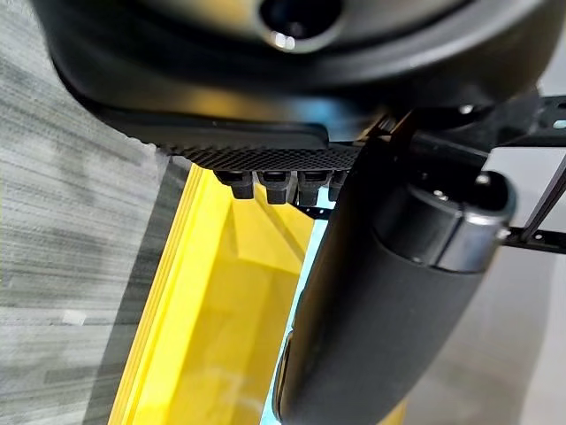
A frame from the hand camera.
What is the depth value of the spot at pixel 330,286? 64mm
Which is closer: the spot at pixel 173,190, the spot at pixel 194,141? the spot at pixel 194,141
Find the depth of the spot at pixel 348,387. 72mm
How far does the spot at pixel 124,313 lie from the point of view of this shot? 594mm
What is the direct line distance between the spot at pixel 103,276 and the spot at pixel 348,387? 640mm
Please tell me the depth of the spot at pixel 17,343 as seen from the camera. 460mm
